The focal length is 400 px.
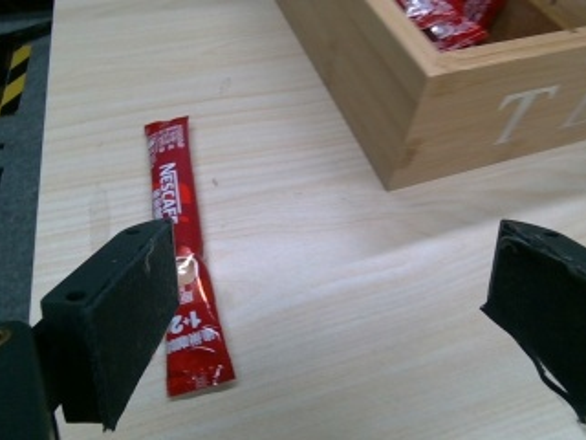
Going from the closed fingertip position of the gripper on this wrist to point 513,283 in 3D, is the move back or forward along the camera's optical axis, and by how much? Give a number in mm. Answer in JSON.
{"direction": "back", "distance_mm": 26}

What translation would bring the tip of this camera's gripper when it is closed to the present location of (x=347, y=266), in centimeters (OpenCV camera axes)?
(1.4, 1.6, 7.8)

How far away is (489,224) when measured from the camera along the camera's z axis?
0.676 ft

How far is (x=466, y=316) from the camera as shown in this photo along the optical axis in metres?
0.178

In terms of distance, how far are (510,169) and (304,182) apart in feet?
0.393

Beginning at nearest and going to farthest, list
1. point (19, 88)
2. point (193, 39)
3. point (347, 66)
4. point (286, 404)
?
point (286, 404), point (347, 66), point (193, 39), point (19, 88)

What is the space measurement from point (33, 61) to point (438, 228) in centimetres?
147.5

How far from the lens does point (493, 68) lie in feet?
0.533

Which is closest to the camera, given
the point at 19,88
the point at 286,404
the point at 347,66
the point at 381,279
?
the point at 286,404

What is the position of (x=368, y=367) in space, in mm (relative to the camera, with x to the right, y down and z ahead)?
(32, 62, 165)

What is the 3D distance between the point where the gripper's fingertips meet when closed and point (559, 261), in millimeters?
54

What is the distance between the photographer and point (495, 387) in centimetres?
16.2

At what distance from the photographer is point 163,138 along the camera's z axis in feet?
0.731

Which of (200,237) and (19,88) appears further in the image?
(19,88)

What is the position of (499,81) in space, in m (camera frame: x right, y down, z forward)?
(0.090, -0.060, 0.171)

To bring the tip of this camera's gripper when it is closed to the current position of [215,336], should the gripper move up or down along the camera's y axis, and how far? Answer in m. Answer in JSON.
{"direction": "down", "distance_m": 0.041}

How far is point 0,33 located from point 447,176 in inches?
63.90

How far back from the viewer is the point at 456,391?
6.33 inches

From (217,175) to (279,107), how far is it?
6.5 centimetres

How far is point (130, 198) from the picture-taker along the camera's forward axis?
0.209m

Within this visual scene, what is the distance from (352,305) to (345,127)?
4.50 inches

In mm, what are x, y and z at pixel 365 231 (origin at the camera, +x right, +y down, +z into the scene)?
(37, 6, 201)

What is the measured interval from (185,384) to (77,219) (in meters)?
0.104

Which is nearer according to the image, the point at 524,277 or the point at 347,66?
the point at 524,277

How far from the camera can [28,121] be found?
3.644ft

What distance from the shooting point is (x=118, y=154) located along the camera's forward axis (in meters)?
0.226

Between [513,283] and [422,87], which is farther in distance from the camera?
[422,87]
